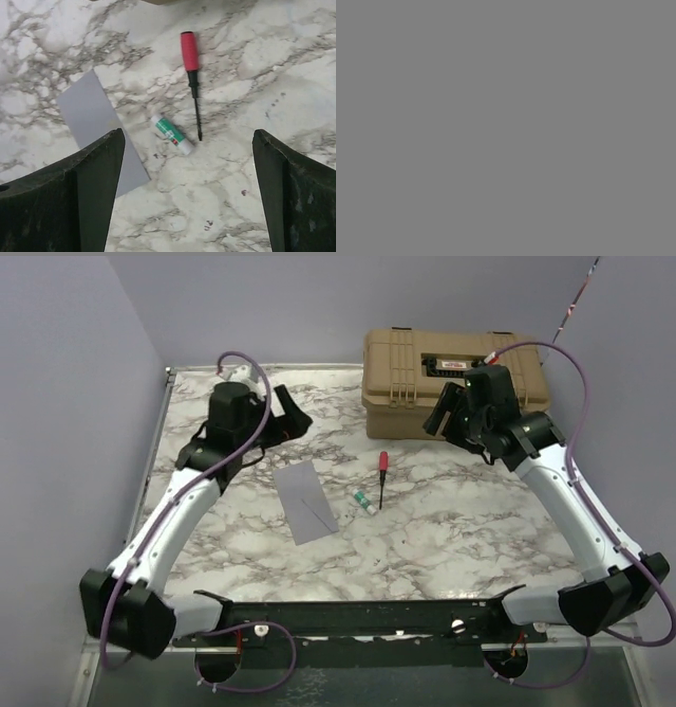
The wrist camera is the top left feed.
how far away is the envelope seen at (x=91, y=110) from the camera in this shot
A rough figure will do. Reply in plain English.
Estimated at 498 mm.
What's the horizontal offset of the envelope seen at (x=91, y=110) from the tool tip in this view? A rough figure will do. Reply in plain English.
Roughly 186 mm to the left.
